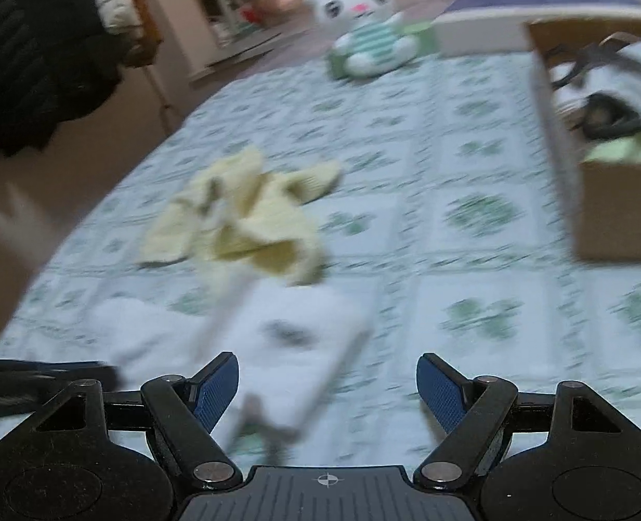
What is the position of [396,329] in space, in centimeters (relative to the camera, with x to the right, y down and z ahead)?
(4.1, 3.7, 20.3)

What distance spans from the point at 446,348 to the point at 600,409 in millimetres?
118

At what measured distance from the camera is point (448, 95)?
0.399 meters

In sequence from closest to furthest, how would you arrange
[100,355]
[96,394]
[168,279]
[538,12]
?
[96,394] < [100,355] < [168,279] < [538,12]

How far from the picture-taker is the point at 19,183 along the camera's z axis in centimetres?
106.1

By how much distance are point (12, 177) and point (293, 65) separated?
3.540ft

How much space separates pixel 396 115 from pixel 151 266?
29.8 cm

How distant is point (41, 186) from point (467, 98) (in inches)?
54.66

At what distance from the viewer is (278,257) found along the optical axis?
255 millimetres

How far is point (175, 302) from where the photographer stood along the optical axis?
292mm

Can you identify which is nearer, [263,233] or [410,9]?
[263,233]

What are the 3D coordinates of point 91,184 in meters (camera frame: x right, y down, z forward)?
(-0.877, -0.292, 1.290)

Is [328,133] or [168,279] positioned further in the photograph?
[328,133]

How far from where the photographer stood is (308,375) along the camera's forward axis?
0.196m

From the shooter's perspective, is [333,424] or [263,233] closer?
[333,424]

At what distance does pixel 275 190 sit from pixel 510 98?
26.7 cm

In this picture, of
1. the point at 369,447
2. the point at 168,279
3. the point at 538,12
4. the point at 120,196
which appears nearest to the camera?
the point at 369,447

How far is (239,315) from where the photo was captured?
0.748 ft

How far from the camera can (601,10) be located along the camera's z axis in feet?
1.096

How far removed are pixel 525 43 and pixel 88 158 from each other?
56.62 inches

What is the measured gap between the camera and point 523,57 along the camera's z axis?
0.421 meters

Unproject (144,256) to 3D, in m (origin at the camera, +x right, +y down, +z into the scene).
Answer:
(-0.169, -0.005, 0.348)

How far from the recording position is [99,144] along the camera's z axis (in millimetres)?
1286
